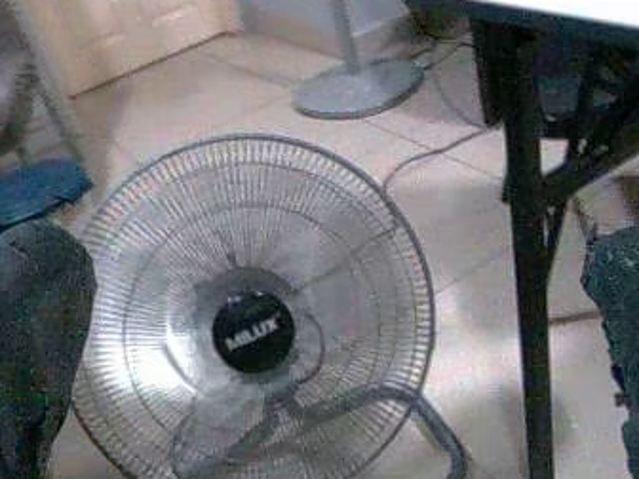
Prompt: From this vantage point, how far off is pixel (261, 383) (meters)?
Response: 0.849 m.

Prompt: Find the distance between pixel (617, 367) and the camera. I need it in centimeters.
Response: 9.8 cm.

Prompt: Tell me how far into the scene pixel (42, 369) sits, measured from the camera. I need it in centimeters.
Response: 7.7 cm.

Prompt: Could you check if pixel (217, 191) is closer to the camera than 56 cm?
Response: No.

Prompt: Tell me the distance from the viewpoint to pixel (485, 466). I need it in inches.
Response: 40.4 in.

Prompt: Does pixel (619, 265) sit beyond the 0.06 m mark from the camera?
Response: Yes.

